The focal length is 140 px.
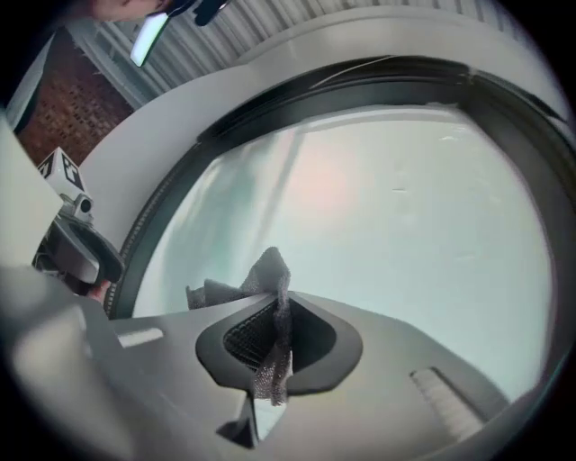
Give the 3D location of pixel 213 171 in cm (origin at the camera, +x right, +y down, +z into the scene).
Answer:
(-23.9, -18.3, 39.3)

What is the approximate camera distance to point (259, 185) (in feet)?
0.739

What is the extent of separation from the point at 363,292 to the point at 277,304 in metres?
0.067

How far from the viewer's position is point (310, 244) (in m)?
0.133

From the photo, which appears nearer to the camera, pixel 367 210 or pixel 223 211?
pixel 367 210

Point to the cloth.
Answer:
(265, 281)

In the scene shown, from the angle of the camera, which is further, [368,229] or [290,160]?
[290,160]

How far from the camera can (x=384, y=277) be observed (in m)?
0.091

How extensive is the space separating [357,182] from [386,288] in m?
0.117

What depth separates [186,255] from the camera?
22.2 centimetres

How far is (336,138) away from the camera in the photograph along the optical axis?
0.207 m

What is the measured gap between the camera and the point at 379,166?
143mm

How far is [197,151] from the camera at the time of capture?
428 mm

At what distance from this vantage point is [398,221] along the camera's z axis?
0.344 ft

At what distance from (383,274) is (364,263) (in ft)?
0.058

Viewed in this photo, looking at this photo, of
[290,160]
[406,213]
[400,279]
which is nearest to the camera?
[400,279]

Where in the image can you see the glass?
[387, 197]

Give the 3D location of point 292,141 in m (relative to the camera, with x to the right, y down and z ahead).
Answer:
(0.012, -0.183, 0.262)

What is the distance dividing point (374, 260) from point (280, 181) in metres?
0.168
